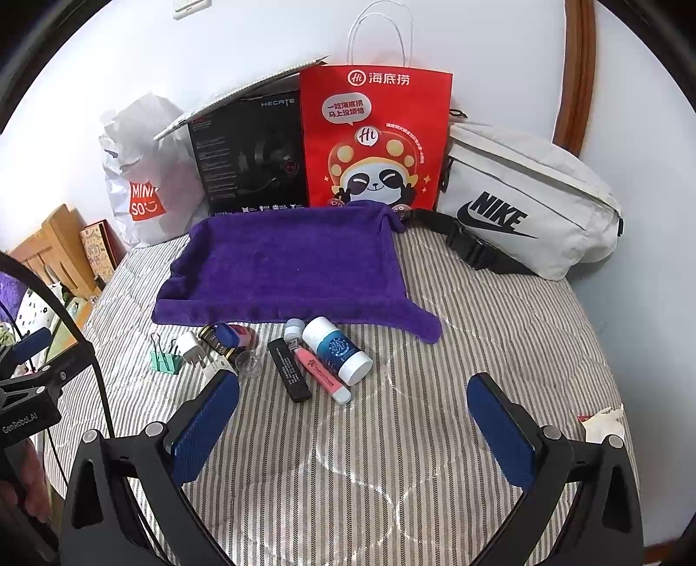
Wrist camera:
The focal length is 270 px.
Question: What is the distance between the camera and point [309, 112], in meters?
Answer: 0.33 meters

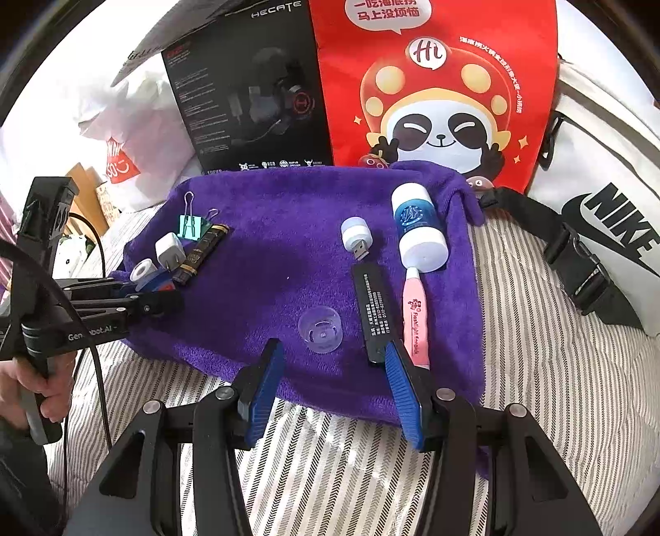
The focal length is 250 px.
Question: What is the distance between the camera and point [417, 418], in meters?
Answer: 0.07 meters

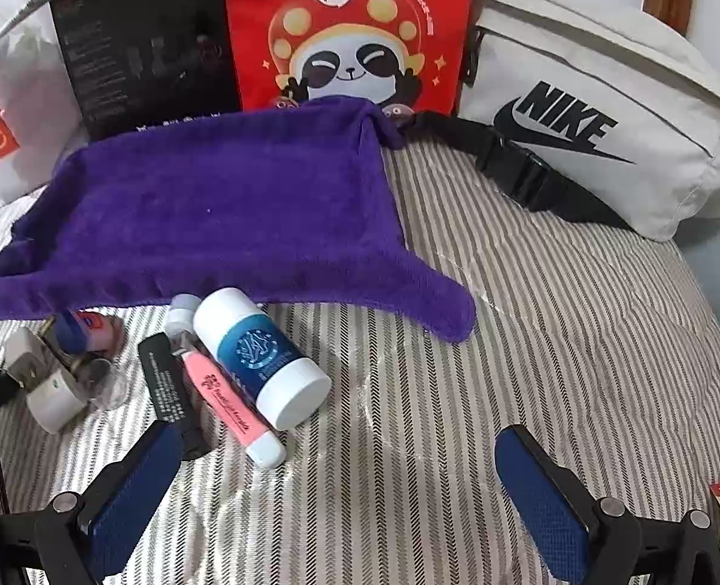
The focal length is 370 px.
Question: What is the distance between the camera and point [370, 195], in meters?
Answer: 0.25 meters

